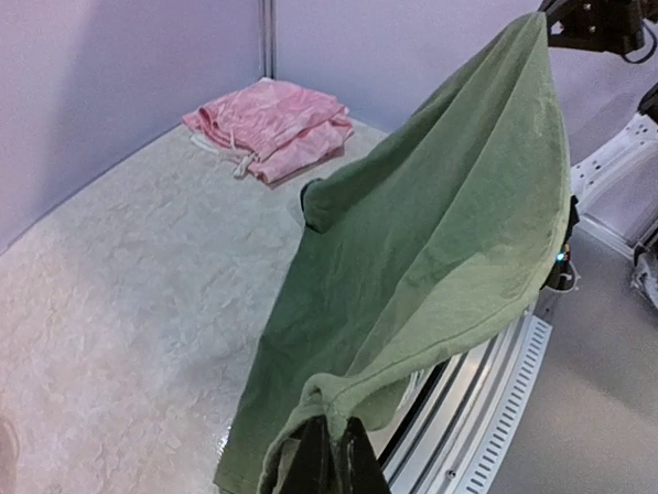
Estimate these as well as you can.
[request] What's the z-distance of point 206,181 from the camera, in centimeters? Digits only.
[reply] 66.4
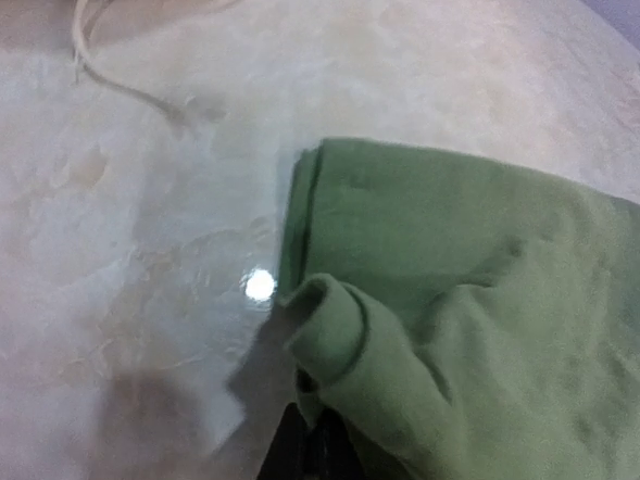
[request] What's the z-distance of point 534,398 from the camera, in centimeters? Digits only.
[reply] 15.0
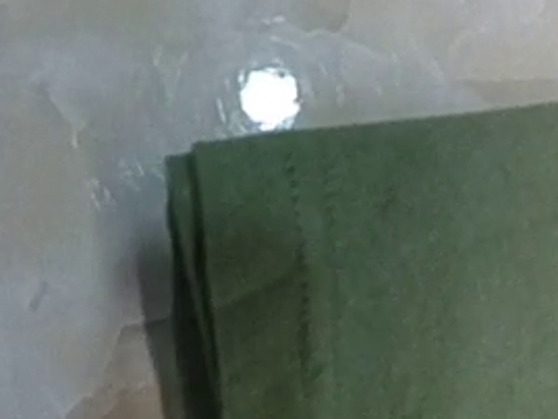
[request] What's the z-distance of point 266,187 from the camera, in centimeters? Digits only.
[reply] 13.6
